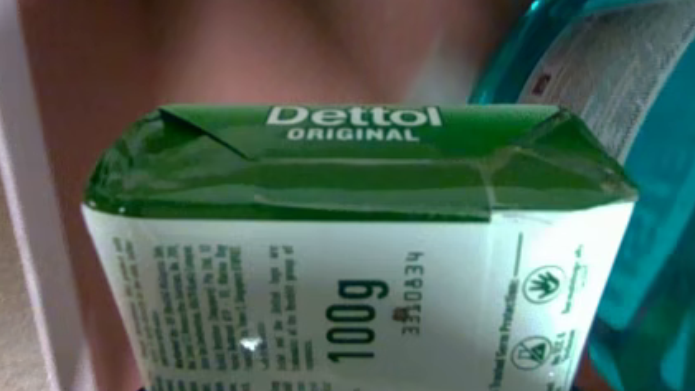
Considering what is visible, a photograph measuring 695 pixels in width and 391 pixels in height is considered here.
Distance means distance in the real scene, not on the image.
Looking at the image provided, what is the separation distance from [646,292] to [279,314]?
0.049 meters

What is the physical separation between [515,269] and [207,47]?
0.150 metres

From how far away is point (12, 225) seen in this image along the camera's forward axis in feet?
0.618

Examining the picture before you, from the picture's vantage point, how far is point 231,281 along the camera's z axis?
52 mm

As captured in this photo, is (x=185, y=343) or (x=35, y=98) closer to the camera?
(x=185, y=343)

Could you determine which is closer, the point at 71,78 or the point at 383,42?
the point at 71,78

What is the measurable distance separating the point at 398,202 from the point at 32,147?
0.087 meters

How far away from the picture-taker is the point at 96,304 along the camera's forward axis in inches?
4.83

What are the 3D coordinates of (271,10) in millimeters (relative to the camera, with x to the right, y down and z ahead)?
(-25, -61, 175)

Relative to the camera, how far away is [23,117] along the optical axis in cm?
10.2

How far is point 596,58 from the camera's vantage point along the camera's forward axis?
0.287ft

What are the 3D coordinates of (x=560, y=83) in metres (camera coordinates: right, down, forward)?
(0.040, -0.021, 0.099)

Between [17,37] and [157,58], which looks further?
[157,58]

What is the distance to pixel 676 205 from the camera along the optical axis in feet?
0.210

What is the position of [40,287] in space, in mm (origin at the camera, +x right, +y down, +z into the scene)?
(-60, 18, 106)

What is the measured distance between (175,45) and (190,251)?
141 mm

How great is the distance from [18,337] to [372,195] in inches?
7.86

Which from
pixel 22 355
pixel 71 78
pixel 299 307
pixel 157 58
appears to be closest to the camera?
pixel 299 307

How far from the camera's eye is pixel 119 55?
15.0 centimetres

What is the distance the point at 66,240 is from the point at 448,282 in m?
0.093

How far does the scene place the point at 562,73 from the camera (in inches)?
3.92

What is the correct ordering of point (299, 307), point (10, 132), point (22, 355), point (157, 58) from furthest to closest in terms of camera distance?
point (22, 355), point (157, 58), point (10, 132), point (299, 307)

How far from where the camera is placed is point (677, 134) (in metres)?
0.064
